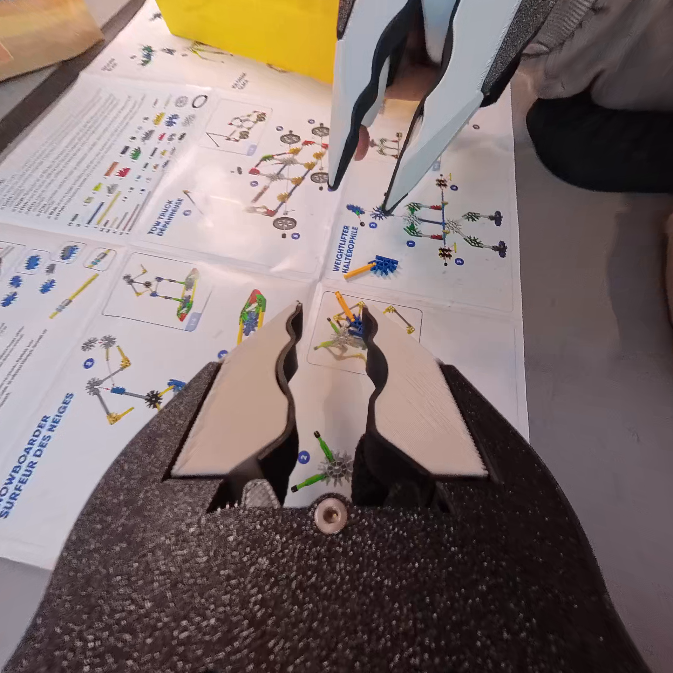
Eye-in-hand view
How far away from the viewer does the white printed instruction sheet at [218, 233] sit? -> 8.6 inches
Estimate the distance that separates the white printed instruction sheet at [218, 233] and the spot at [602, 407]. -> 11.3 inches
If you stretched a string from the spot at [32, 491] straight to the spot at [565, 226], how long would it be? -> 15.5 inches
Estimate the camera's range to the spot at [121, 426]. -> 6.4 inches
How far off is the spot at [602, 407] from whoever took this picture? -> 6.8 inches
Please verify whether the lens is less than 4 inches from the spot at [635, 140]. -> Nope
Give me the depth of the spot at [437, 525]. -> 2.0 inches
